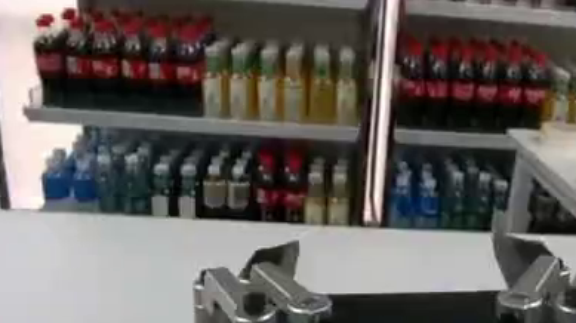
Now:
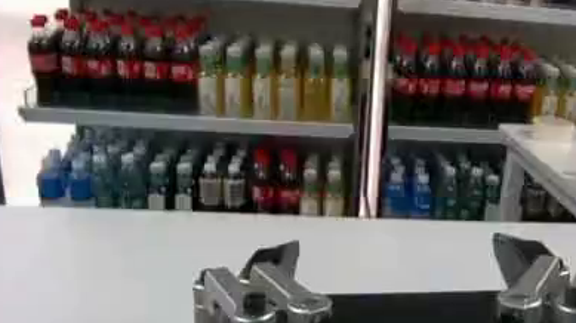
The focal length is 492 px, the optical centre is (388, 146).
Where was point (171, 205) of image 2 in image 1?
[174, 207]
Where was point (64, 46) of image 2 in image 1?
[69, 46]
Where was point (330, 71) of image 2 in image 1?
[337, 74]
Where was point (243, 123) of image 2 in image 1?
[247, 125]
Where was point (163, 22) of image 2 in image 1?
[169, 23]
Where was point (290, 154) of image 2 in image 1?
[296, 157]
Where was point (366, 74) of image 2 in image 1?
[373, 77]
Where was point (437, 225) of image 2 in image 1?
[443, 233]
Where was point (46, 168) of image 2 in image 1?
[51, 168]
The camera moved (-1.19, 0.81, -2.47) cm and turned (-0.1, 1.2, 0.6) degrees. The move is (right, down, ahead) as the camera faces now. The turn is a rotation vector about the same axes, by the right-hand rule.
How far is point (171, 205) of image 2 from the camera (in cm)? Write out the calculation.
In image 1: (174, 207)
Lens distortion: small
With the camera's turn undone = (174, 207) rotated by (0.1, -1.2, -0.6) degrees = (162, 209)
Disparity in x = 162 - 171 = -9 px, too small to triangulate
Estimated depth ~ 141.7 cm
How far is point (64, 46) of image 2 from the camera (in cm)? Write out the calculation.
In image 1: (69, 46)
Lens distortion: small
With the camera's turn undone = (69, 46) rotated by (0.1, -1.2, -0.6) degrees = (53, 47)
Disparity in x = 53 - 64 = -11 px
Pixels from centre = 53 - 388 = -335 px
Depth = (focal length * move right - pixels from centre * move ahead) / disparity = (492 * (-1.19) - (-335) * (-2.47)) / (-11) = (-585.48 - 827.45) / (-11) = -1412.93 / (-11) = 128.4 cm
